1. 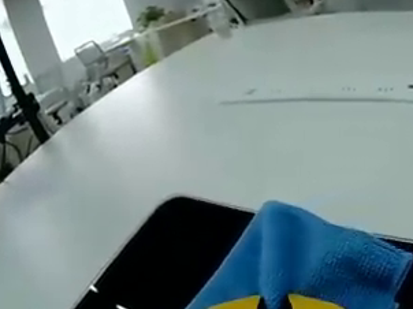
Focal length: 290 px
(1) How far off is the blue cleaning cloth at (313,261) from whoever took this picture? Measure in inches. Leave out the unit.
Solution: 4.3
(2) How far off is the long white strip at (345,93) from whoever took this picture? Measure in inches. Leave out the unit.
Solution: 11.1
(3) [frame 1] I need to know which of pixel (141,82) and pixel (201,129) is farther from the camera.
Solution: pixel (141,82)
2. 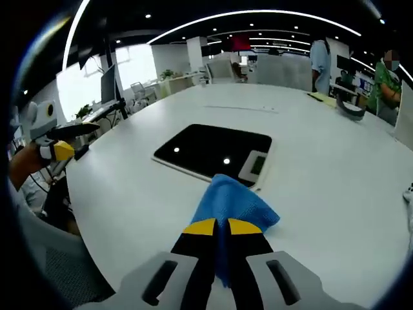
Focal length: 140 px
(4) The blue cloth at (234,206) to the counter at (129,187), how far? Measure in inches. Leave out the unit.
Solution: 8.2
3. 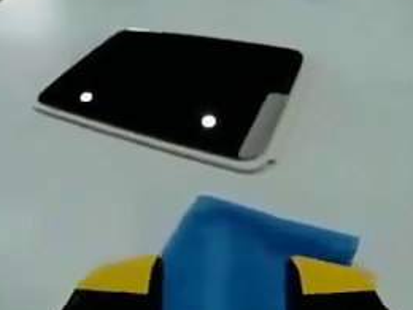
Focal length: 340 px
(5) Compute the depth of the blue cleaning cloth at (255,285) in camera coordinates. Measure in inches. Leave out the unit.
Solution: 6.0
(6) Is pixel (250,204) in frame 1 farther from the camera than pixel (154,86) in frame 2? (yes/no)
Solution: no
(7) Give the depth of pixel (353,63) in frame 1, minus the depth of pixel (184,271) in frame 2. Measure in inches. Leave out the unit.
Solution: 12.0
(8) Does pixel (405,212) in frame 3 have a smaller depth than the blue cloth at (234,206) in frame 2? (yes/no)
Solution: no
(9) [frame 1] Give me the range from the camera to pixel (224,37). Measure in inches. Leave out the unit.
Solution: 32.9
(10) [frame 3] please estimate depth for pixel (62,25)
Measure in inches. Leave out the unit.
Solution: 17.6
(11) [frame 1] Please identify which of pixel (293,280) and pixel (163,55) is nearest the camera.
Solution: pixel (293,280)
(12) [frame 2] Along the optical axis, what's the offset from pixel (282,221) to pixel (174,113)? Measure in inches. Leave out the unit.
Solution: 14.4
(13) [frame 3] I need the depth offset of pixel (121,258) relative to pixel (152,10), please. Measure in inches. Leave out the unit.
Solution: -10.2
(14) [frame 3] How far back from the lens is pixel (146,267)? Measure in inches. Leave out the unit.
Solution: 4.0
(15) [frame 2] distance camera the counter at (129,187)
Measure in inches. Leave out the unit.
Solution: 8.7
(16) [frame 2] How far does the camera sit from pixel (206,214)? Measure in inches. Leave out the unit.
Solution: 4.9
